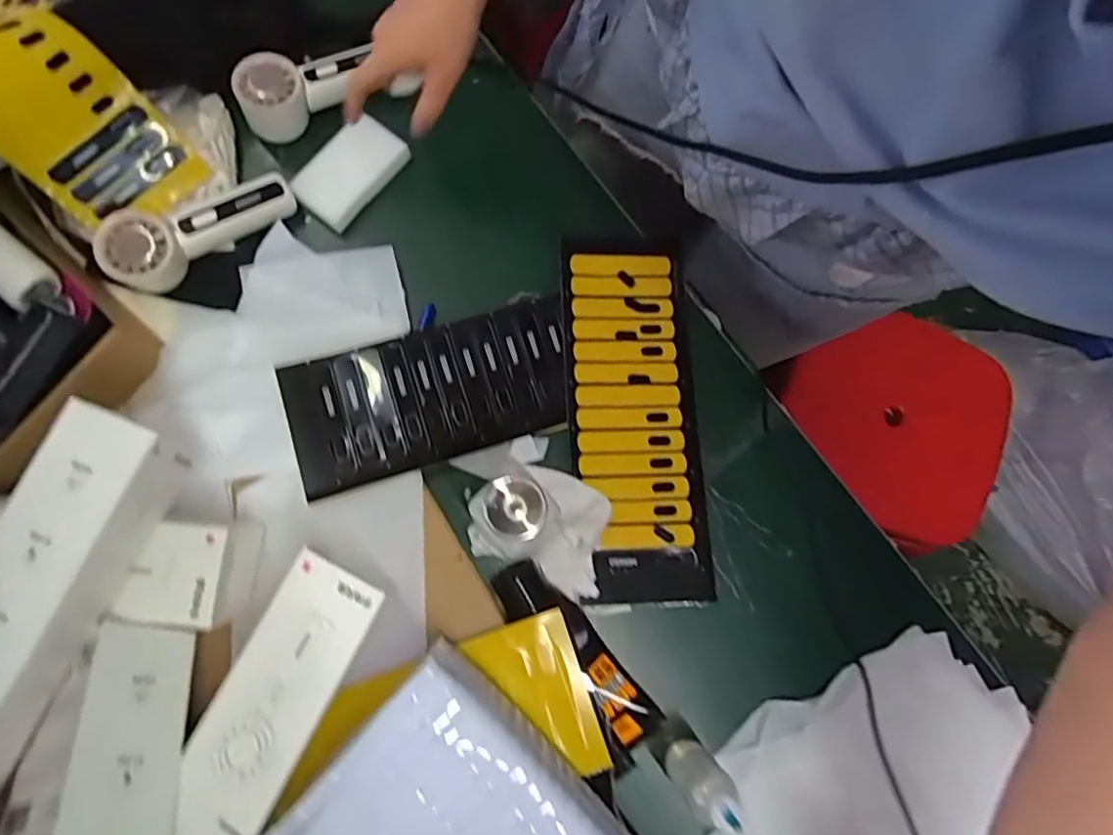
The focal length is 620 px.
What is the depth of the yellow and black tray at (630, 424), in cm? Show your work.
Opposite edges: (611, 241), (653, 603)
Real span: about 31.2 cm
Span in the image = sqrt((653 - 611)^2 + (603 - 241)^2) = 364 px
Depth = focal length * real span / span in the image = 620 * 31.2 / 364 = 53.1 cm
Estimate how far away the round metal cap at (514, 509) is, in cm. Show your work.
Opposite edges: (514, 476), (514, 542)
Real span: about 4.2 cm
Span in the image = 542 - 476 = 66 px
Depth = focal length * real span / span in the image = 620 * 4.2 / 66 = 39.5 cm
